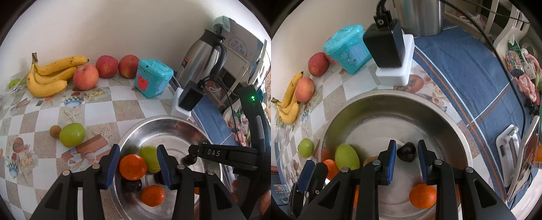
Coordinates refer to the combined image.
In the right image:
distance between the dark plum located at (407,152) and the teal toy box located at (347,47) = 192mm
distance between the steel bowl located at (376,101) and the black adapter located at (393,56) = 65mm
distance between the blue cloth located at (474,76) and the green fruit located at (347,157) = 247mm
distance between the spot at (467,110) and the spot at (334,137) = 219mm
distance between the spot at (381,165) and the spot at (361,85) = 156mm
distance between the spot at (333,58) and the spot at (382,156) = 183mm
